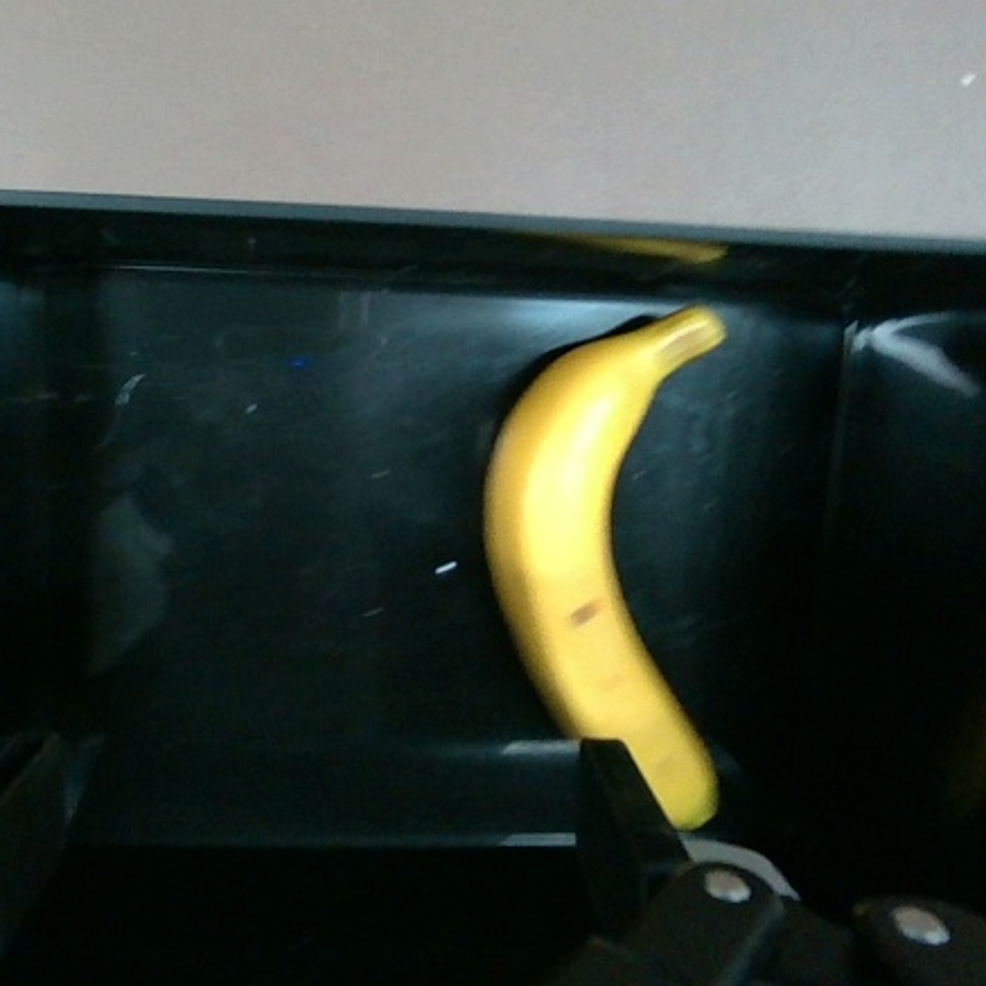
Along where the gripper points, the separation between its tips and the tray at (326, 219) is 55mm.
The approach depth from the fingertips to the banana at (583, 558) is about 129mm.
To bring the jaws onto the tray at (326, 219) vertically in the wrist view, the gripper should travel 114mm up.
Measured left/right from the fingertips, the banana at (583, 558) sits 80mm right.
